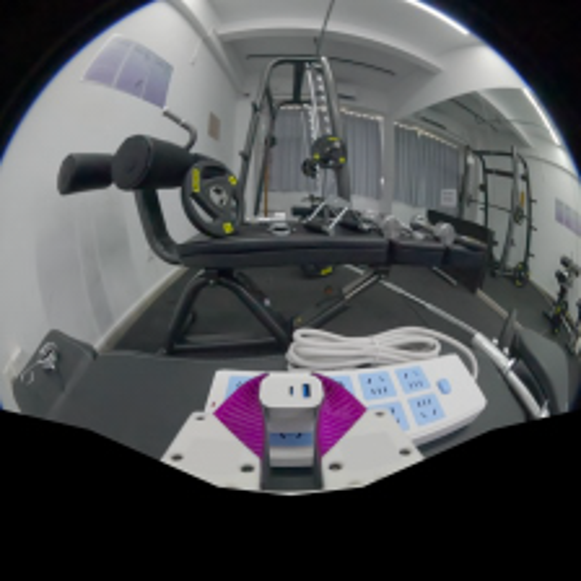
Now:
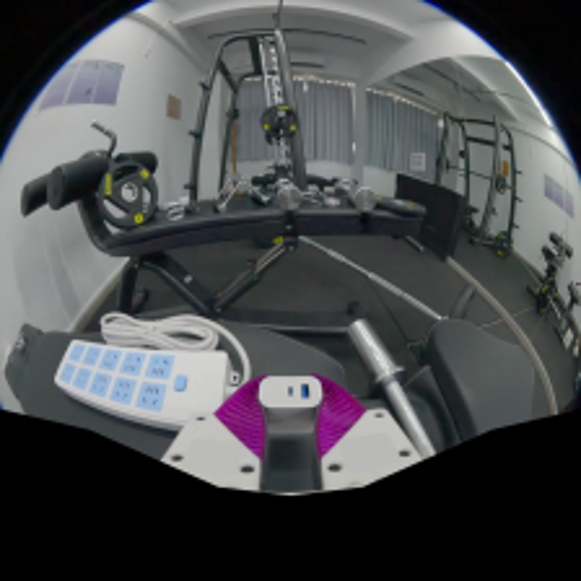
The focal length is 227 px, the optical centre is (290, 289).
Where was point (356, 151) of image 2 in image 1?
[385, 186]
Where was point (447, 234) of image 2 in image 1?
[477, 267]
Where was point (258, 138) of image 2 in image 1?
[290, 169]
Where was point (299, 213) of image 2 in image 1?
[400, 244]
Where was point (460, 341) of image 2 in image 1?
[533, 341]
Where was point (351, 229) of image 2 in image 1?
[436, 261]
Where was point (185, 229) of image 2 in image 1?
[291, 247]
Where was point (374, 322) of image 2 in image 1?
hidden
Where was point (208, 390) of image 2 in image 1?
[464, 383]
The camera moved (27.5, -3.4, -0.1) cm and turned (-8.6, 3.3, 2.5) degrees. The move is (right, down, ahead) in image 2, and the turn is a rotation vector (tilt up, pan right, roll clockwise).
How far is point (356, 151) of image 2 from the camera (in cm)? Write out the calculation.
Same point in image 1: (385, 186)
Lens distortion: too large to triangulate
Depth by eye ≈ 359.5 cm
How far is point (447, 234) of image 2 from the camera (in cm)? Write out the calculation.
Same point in image 1: (477, 267)
Lens distortion: too large to triangulate
Depth by eye ≈ 172.3 cm
